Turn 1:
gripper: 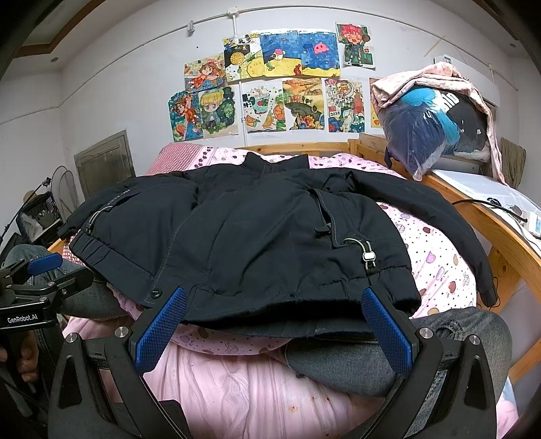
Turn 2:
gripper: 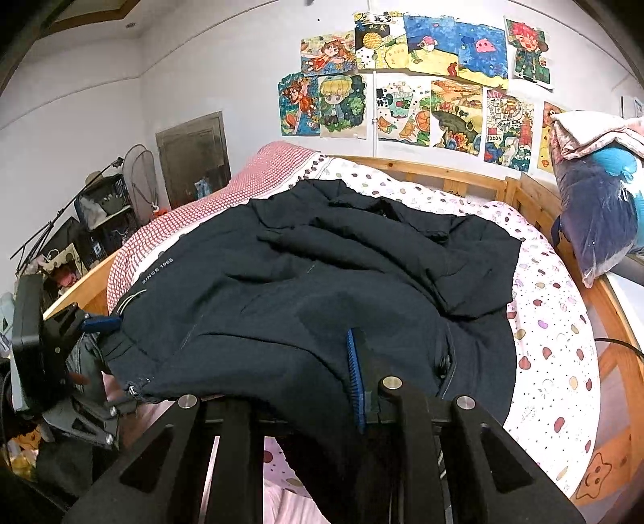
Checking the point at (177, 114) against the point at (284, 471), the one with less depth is the point at (284, 471).
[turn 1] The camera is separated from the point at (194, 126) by 50.5 inches.
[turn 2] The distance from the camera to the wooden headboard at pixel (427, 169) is 40.8 inches.
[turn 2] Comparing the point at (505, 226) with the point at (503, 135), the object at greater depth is the point at (503, 135).
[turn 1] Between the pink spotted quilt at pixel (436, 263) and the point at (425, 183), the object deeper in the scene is the point at (425, 183).
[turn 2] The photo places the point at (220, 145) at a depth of 58.6 inches.
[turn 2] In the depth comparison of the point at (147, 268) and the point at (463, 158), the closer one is the point at (147, 268).
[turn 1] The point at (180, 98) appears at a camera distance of 46.1 inches.
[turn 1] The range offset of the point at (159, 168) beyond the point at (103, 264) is 20.2 inches.
